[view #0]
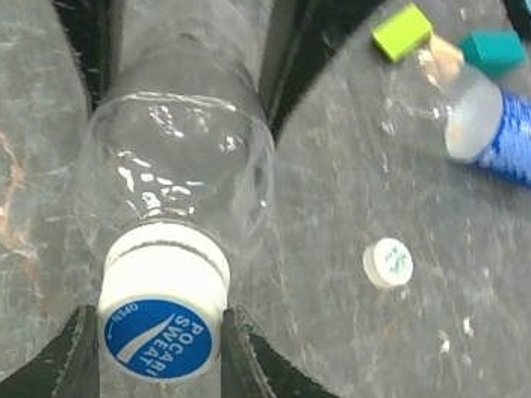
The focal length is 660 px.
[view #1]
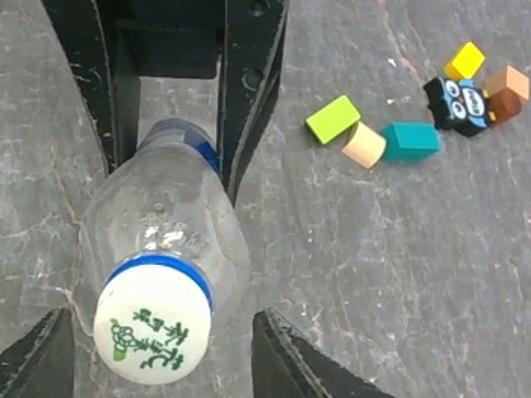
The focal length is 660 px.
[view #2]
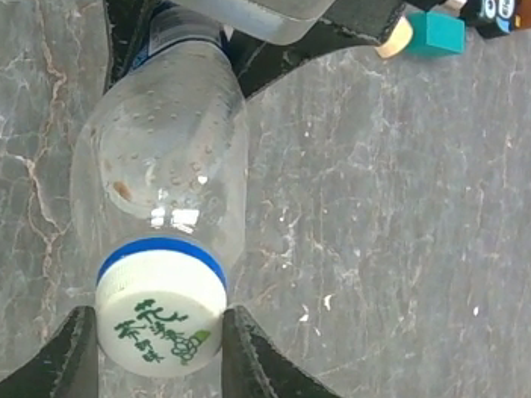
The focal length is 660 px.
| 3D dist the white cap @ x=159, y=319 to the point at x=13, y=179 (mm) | 198 |
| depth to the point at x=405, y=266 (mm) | 534 |
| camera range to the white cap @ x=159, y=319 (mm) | 139 |
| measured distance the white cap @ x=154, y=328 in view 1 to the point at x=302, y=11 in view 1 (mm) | 501 |
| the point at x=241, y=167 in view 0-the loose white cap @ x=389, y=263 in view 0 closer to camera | point at x=241, y=167 in view 0 |
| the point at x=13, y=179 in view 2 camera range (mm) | 306 |
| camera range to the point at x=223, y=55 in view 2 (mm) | 213 |
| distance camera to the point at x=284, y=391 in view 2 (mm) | 93 |
